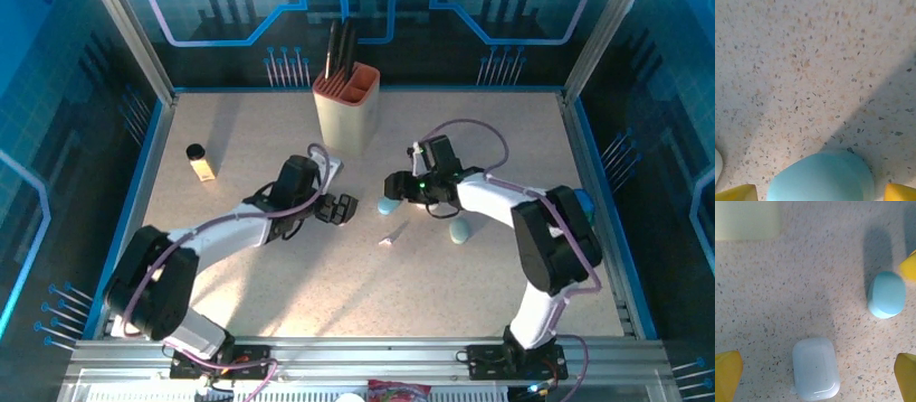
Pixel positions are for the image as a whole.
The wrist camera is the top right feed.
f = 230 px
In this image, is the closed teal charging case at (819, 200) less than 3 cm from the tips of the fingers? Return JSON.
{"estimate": true}
